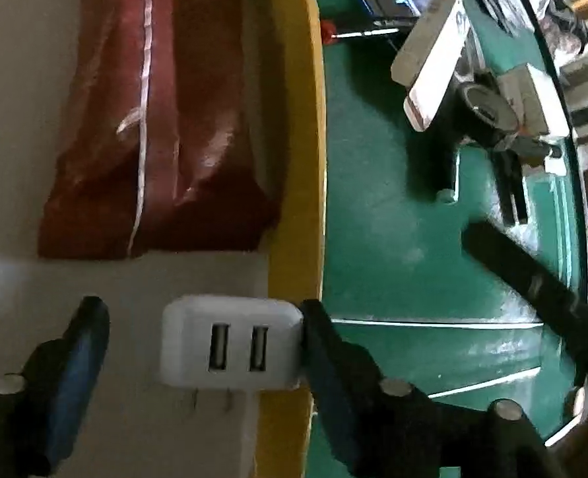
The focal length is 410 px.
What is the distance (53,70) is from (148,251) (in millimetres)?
79

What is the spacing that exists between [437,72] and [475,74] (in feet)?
0.40

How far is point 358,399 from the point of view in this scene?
7.9 cm

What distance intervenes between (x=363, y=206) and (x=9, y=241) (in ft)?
0.55

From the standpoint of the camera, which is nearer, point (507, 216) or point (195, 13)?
point (195, 13)

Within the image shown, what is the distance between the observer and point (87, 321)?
9.4 cm

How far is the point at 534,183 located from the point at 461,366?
241mm

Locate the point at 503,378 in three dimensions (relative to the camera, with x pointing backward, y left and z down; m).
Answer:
(-0.302, -0.186, 0.118)

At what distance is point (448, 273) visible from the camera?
256 mm

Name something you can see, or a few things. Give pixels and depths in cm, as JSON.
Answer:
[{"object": "white two-port USB charger", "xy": [230, 341], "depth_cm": 10.4}, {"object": "dark red pouch", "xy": [158, 96], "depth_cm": 12.3}, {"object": "yellow-rimmed box", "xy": [296, 57], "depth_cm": 15.2}]

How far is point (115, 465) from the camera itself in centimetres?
12.3

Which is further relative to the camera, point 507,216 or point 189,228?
point 507,216

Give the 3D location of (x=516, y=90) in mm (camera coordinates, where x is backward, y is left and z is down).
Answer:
(-337, -225, -134)

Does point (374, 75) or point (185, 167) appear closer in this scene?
point (185, 167)

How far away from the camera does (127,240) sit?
123mm

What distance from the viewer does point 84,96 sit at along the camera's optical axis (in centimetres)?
11.5

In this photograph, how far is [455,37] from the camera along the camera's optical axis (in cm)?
26.3

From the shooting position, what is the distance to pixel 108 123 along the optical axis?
0.11 meters
